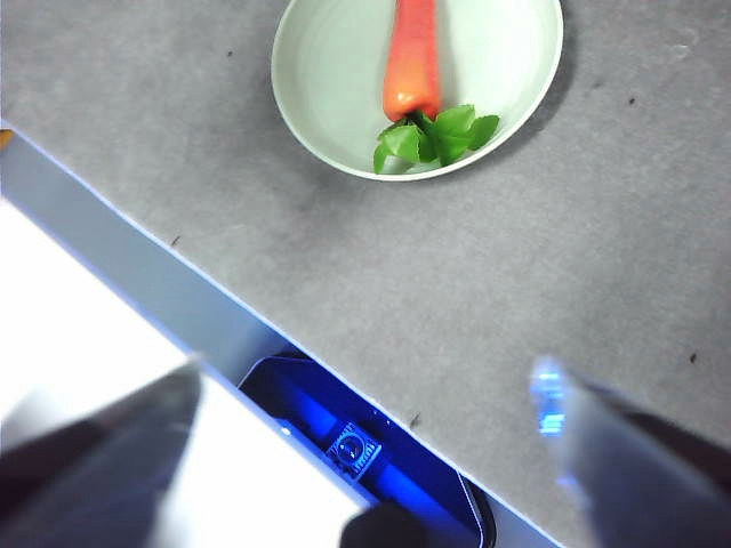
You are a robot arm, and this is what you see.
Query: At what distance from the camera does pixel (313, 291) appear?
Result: 14.0 inches
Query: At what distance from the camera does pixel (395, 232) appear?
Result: 13.9 inches
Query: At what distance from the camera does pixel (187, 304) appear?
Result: 47.5 inches
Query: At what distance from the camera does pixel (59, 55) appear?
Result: 18.2 inches
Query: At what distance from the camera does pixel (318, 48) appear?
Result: 16.0 inches
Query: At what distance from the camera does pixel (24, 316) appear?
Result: 16.1 inches
